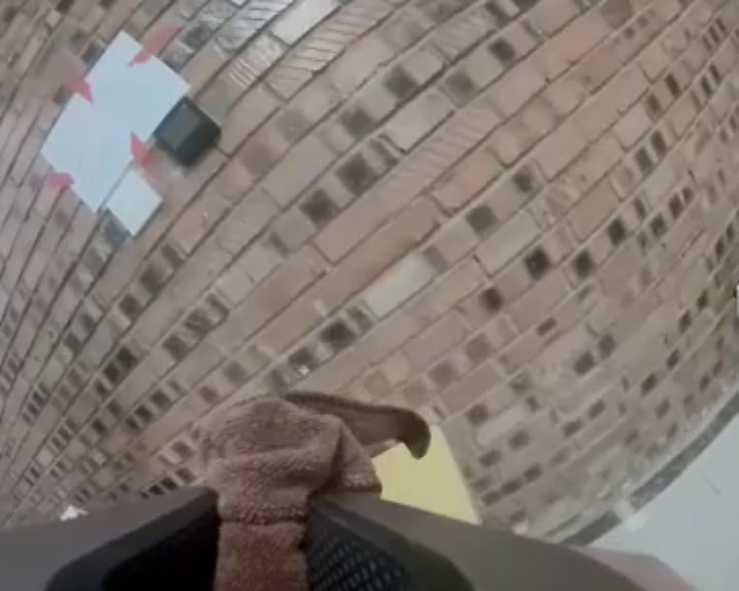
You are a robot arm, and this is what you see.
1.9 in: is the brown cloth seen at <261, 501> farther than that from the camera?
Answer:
yes
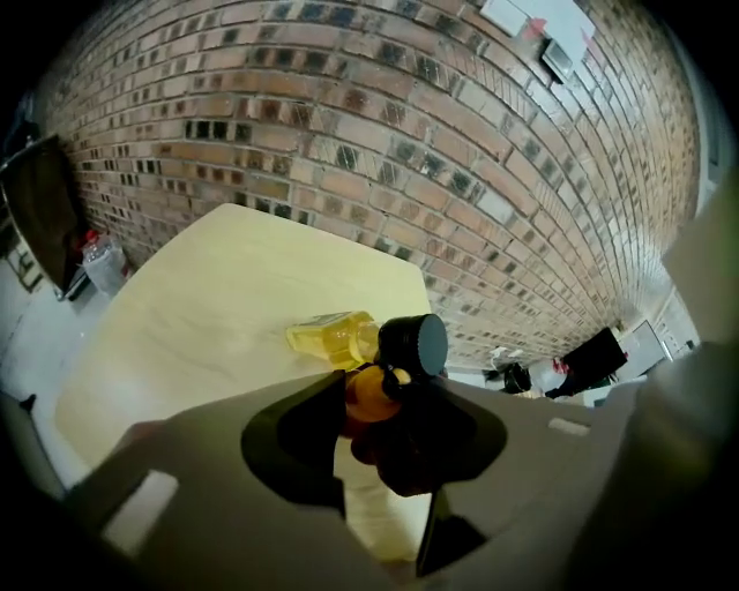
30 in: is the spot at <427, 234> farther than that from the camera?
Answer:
no
